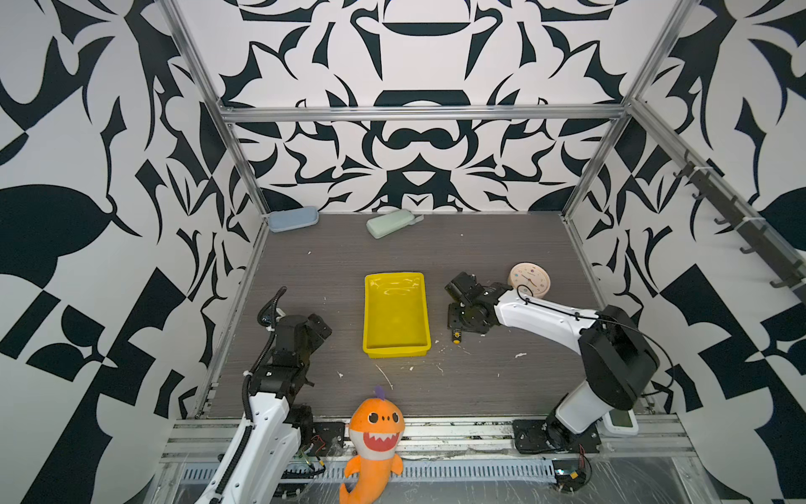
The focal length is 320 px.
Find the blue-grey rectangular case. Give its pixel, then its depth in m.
(285, 220), 1.190 m
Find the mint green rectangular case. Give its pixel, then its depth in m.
(379, 227), 1.164 m
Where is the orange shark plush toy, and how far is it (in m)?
(376, 426), 0.696 m
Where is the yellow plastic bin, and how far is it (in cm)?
(396, 324), 93.8 cm
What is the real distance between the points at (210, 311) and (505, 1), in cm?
113.0
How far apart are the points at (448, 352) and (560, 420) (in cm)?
31.9
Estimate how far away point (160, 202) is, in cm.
73.5
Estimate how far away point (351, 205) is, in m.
1.25
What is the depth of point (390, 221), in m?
1.18
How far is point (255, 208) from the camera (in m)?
1.21
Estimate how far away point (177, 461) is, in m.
0.73
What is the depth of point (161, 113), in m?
0.75
